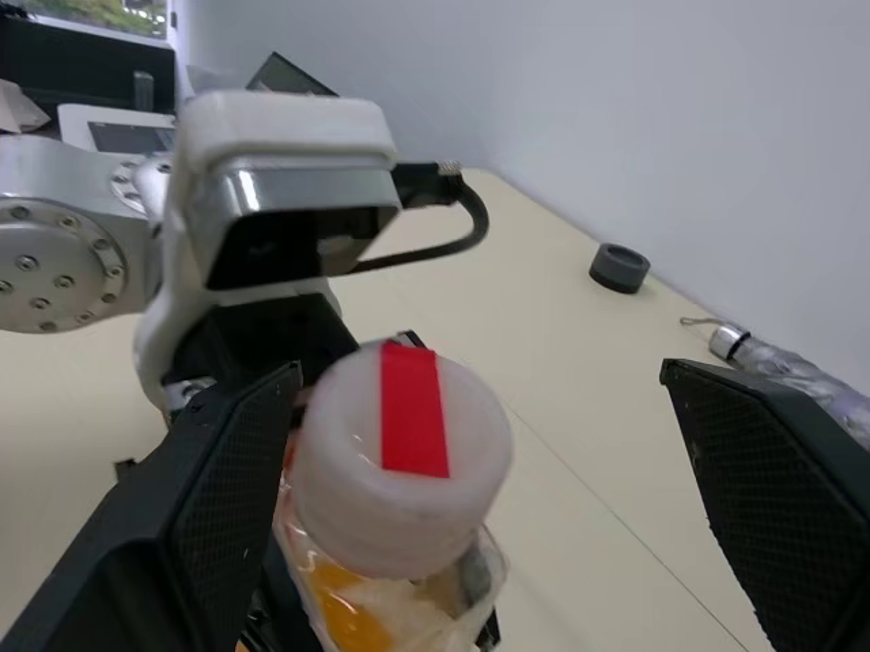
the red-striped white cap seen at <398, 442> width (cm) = 3.8
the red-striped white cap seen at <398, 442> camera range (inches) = 3.8
